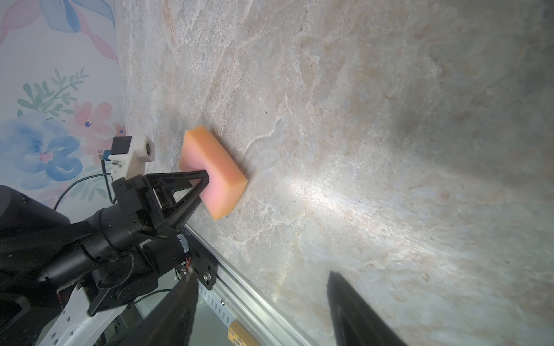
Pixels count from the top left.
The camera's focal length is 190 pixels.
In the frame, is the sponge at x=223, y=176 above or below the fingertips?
In the frame, the sponge at x=223, y=176 is above the fingertips.
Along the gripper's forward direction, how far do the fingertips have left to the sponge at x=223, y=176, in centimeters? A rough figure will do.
15 cm from the fingertips.
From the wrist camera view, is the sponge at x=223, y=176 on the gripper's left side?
yes
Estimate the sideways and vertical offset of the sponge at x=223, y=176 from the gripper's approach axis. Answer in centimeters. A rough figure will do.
It's 5 cm left and 2 cm down.
